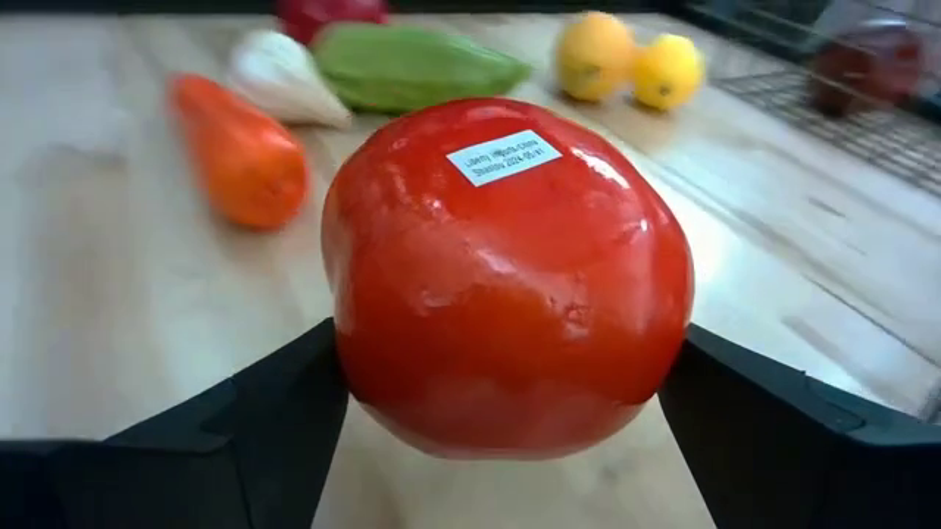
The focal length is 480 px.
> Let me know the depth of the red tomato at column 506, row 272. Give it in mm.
76
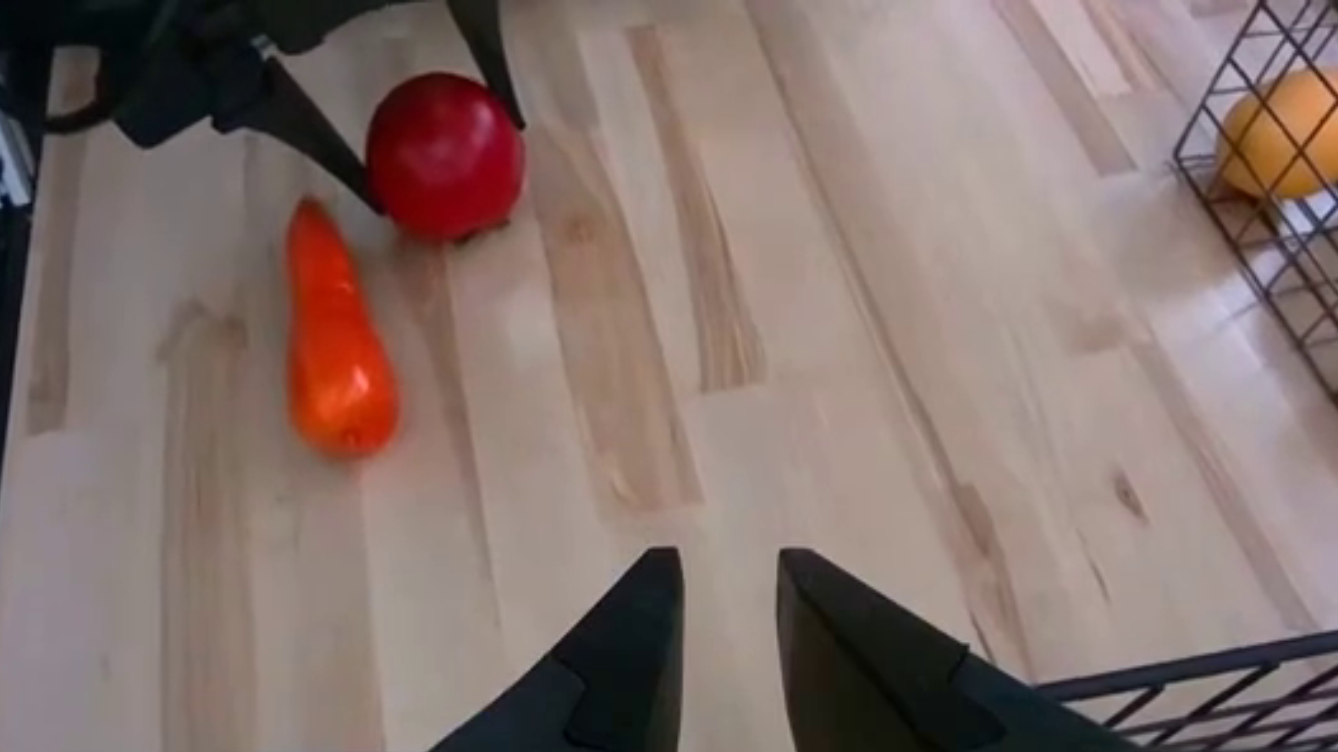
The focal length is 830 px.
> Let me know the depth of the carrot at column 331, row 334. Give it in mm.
321
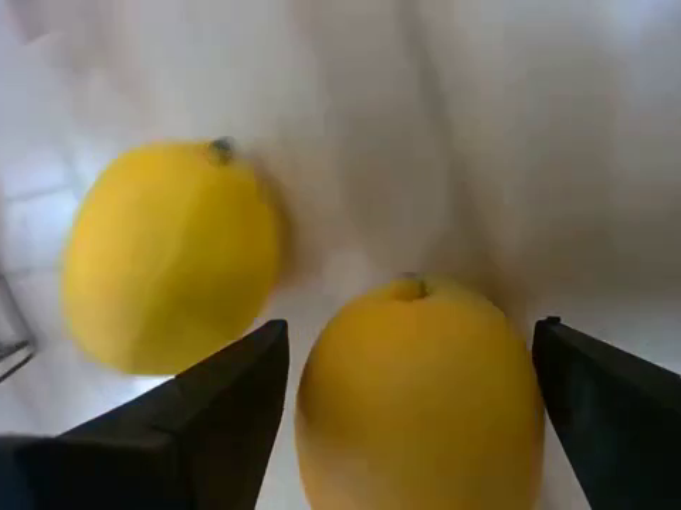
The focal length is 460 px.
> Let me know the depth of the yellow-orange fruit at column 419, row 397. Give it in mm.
82
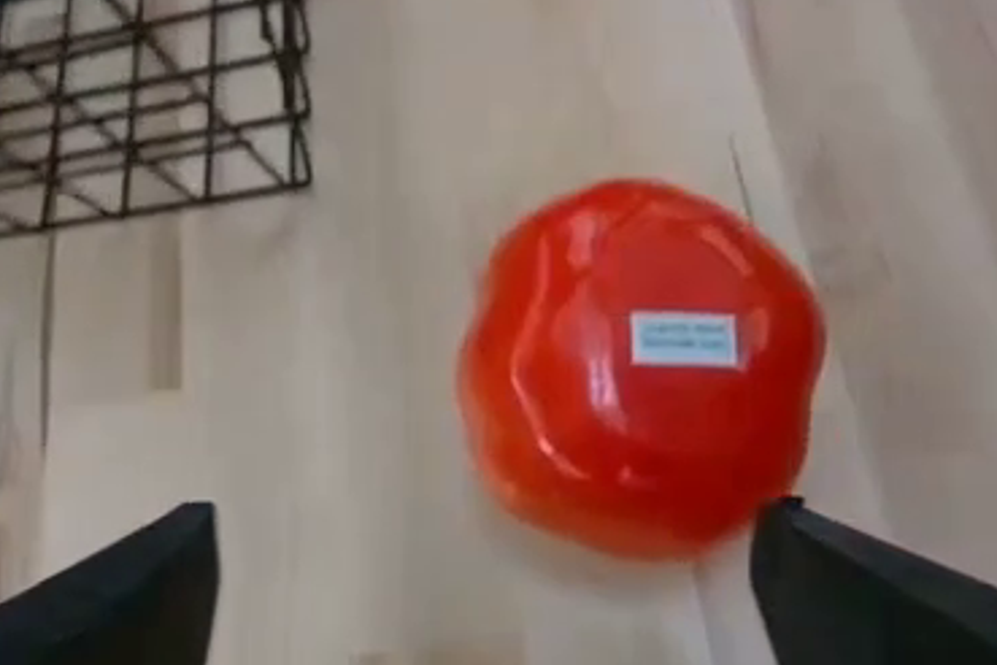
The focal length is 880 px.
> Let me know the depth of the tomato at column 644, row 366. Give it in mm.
165
